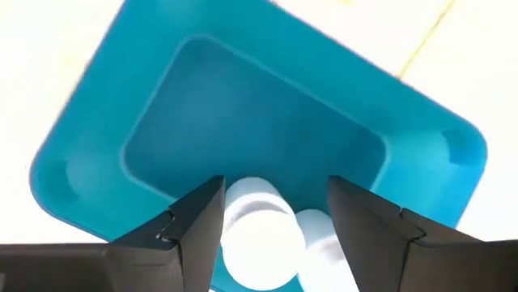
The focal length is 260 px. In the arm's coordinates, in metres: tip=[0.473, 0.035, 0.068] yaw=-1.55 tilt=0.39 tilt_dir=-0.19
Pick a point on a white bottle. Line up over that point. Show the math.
White bottle: pixel (263, 244)
Going straight down, the gripper lands at: (263, 174)
Offset right in the picture ≈ -0.008 m
Offset up in the picture ≈ -0.024 m
Picture right, in the arm's axes = (cos(yaw), sin(yaw)) = (cos(-1.55), sin(-1.55)) = (0.021, -1.000)
Picture up, in the arm's axes = (-sin(yaw), cos(yaw)) = (1.000, 0.021)
Move = offset right × picture right + offset up × picture up = -0.008 × (0.021, -1.000) + (-0.024) × (1.000, 0.021) = (-0.024, 0.007) m
Target = tip + move = (0.473, 0.035) + (-0.024, 0.007) = (0.449, 0.042) m
Length of the move = √((-0.024)² + 0.007²) = 0.025 m
Already lined up (within 0.02 m)? 0.025 ≥ 0.02, so no
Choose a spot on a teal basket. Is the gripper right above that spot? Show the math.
Teal basket: pixel (220, 92)
Going straight down, the gripper lands at: (263, 174)
Offset right in the picture ≈ -0.031 m
Offset up in the picture ≈ 0.055 m
Picture right, in the arm's axes = (cos(yaw), sin(yaw)) = (cos(-1.55), sin(-1.55)) = (0.021, -1.000)
Picture up, in the arm's axes = (-sin(yaw), cos(yaw)) = (1.000, 0.021)
Move = offset right × picture right + offset up × picture up = -0.031 × (0.021, -1.000) + 0.055 × (1.000, 0.021) = (0.054, 0.032) m
Target = tip + move = (0.473, 0.035) + (0.054, 0.032) = (0.527, 0.067) m
Length of the move = √(0.054² + 0.032²) = 0.063 m
Lined up (within 0.02 m)? 0.063 ≥ 0.02, so no
